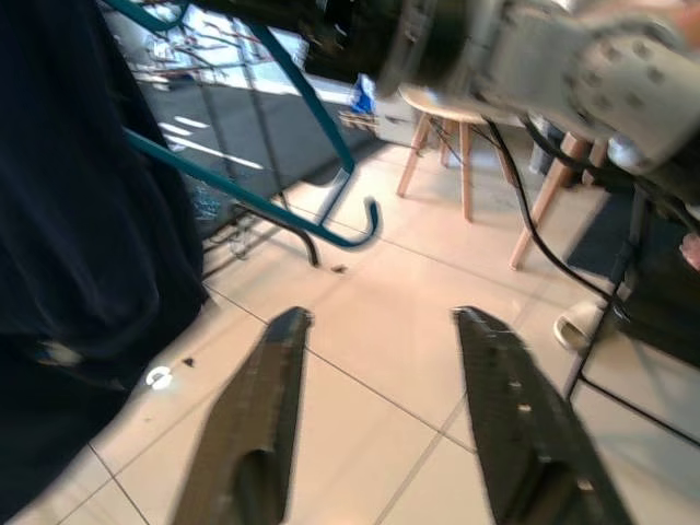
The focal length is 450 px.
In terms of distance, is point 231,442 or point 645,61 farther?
point 645,61

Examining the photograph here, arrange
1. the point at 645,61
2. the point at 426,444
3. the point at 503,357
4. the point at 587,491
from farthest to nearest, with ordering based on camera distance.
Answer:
the point at 426,444
the point at 645,61
the point at 503,357
the point at 587,491

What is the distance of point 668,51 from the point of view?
195 mm

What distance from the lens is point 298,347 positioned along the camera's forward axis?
9.2 centimetres

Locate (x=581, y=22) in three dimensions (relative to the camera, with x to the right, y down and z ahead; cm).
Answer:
(10.2, -10.7, 19.9)

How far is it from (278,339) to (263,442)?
2.7 cm

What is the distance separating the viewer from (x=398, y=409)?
1014 millimetres

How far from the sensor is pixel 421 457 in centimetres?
94.6

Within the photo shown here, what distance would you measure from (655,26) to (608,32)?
20 millimetres

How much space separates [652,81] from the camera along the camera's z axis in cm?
19.7

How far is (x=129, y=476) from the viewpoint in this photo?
0.949 metres

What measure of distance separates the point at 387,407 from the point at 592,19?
0.934m

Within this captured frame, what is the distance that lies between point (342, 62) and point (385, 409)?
92.3 cm

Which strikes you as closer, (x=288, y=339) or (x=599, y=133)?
(x=288, y=339)

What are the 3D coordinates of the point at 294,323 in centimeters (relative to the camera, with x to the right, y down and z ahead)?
(-1.3, 1.4, 9.9)

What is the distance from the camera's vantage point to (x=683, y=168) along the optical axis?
217mm

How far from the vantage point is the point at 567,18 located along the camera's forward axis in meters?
0.199

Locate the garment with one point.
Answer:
(77, 218)
